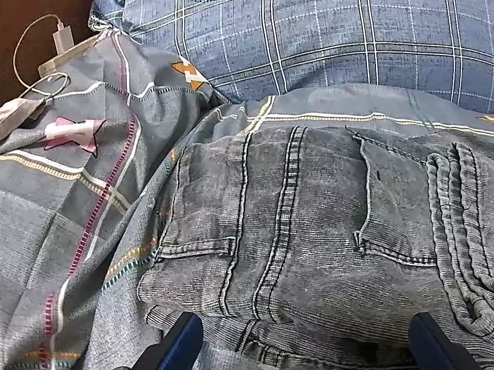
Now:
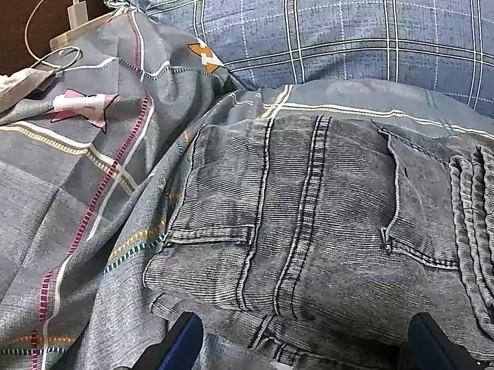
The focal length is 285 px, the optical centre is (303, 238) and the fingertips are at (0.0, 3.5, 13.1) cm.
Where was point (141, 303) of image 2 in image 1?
[137, 315]
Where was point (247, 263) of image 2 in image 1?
[229, 273]
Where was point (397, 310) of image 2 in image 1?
[371, 309]
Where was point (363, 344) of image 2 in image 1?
[341, 343]
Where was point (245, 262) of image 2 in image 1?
[228, 272]
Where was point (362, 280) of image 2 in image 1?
[336, 283]
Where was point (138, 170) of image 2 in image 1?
[130, 191]
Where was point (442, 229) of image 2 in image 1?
[419, 227]
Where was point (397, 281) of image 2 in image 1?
[371, 282]
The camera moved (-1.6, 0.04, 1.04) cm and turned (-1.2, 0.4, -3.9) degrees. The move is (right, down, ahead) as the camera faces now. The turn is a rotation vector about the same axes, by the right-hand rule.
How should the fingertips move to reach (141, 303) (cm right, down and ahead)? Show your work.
In image 1: (137, 315)
Lens distortion: too large to triangulate
Depth ≈ 16.5 cm
Right of the camera ≈ -10.8 cm
Down from the camera ≈ 4.3 cm
From the fingertips = (right, down, depth) - fingertips = (-10.8, 4.3, 16.5) - (0.0, 3.5, 13.1) = (-10.8, 0.8, 3.4) cm
Would the fingertips close on that exact spot? no
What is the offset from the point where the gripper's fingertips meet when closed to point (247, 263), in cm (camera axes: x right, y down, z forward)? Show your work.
In image 1: (229, 273)
Lens distortion: small
Corrected for the turn = (229, 273) rotated by (1.2, -0.4, 3.9) degrees = (225, 262)
Shift in x = 225 - 247 = -22 px
Pixels from centre = 225 - 303 = -78 px
Depth = (focal length · move right - pixels from centre · move ahead) / shift = (285 · (-1.6) - (-78) · 1.04) / (-22) = (-456 - (-81.12)) / (-22) = -374.88 / (-22) = 17.0 cm
Right of the camera = (x - centre x) · depth / focal length = (247 - 303) · 17.0 / 285 = -3.3 cm
Down from the camera = (y - centre y) · depth / focal length = (263 - 238) · 17.0 / 285 = 1.5 cm
From the fingertips = (right, down, depth) - fingertips = (-3.3, 1.5, 17.0) - (0.0, 3.5, 13.1) = (-3.3, -2.0, 3.9) cm
Would the fingertips close on that exact spot? no
